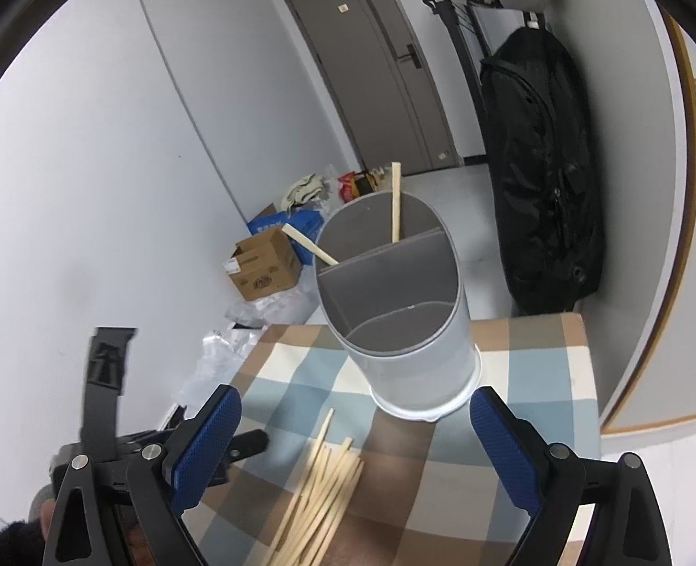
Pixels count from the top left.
Query: How far away from the viewer does pixel 407,135 sit?
Result: About 216.4 centimeters.
Query: distance camera the black backpack at 545,174
Result: About 27.5 centimeters.
Query: Can you tell if the tall grey plastic holder at 397,317 is more than 30 centimeters away from the camera? Return a boolean.
Result: False
